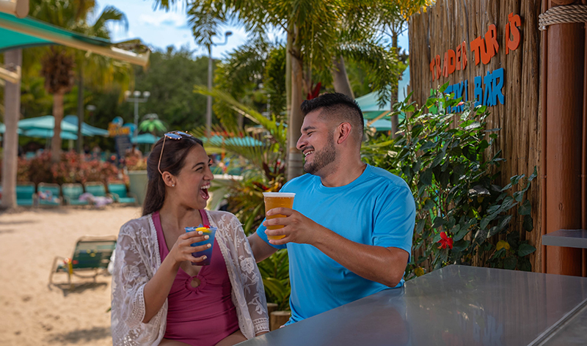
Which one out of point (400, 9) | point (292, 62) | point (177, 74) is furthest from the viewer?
point (177, 74)

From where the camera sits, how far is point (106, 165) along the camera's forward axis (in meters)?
17.0

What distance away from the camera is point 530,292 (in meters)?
1.40

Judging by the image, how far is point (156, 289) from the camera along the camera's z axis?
6.47ft

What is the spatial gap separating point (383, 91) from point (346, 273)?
5044mm

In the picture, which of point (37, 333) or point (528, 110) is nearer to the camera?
point (528, 110)

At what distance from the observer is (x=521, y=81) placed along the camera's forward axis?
8.77 ft

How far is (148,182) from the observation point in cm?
247

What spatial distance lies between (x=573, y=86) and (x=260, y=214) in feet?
13.8

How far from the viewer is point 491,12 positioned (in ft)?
9.81

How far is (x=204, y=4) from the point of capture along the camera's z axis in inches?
227

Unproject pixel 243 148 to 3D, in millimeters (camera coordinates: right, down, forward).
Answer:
(-682, -334, 6512)

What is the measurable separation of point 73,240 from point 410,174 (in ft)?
28.4

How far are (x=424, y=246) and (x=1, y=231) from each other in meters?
10.3

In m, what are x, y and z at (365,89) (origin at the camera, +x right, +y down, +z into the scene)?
(1.66, -1.93, 11.03)

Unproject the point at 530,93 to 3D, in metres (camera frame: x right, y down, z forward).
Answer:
(1.27, -0.42, 2.56)

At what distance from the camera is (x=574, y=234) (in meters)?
2.04

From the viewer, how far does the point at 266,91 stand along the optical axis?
7473 mm

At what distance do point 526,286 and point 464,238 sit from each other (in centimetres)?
161

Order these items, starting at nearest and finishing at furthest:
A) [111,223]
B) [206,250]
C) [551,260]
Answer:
[206,250], [551,260], [111,223]

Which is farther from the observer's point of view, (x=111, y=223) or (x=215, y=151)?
(x=111, y=223)

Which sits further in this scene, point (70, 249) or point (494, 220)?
point (70, 249)

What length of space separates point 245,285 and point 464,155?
1.52m
